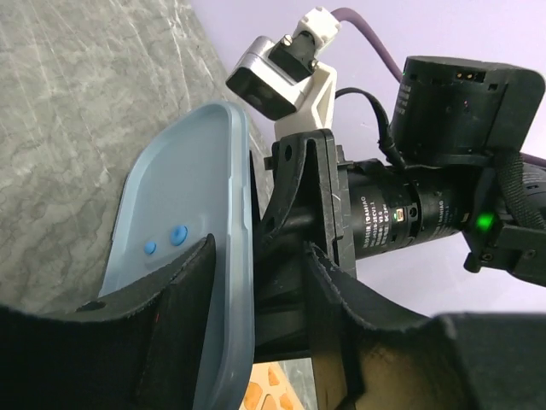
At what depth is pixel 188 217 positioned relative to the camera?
17.5 centimetres

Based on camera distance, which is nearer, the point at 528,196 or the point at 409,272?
the point at 528,196

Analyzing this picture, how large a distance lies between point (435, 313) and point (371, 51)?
0.479m

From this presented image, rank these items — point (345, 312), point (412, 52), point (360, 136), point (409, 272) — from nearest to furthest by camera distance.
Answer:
point (345, 312)
point (412, 52)
point (360, 136)
point (409, 272)

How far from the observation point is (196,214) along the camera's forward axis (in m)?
0.171

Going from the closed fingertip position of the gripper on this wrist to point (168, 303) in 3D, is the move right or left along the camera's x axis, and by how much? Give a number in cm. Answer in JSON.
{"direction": "left", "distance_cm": 2.0}

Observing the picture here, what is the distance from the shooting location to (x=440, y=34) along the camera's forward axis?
42.5cm

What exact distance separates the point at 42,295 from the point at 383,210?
0.592 ft

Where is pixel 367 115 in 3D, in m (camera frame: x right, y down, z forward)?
(0.140, -0.134, 0.488)

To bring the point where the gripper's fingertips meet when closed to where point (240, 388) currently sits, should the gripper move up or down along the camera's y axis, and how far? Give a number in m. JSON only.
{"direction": "down", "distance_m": 0.046}

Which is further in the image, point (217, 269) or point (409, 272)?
point (409, 272)

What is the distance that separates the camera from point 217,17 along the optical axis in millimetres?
474

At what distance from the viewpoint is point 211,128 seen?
0.203m

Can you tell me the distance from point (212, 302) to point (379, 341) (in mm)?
100

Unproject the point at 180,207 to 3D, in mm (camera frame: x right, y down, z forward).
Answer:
(-50, 0, 183)

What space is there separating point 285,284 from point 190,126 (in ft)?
0.402

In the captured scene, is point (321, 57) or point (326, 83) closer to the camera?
point (326, 83)

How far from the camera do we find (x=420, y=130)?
19.0cm

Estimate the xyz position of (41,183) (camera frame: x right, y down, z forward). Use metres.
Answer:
(-0.124, -0.013, 0.178)

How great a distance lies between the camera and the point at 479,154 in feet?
0.620

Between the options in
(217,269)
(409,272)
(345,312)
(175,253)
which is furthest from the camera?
(409,272)

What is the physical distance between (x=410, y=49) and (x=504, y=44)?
0.111m

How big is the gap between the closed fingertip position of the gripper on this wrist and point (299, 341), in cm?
4.7

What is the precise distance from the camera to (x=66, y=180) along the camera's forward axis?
0.630 ft

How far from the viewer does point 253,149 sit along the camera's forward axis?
448 millimetres

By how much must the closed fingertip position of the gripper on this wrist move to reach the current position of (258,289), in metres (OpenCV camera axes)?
(0.000, 0.020, 0.002)

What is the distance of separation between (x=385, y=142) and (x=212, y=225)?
115 mm
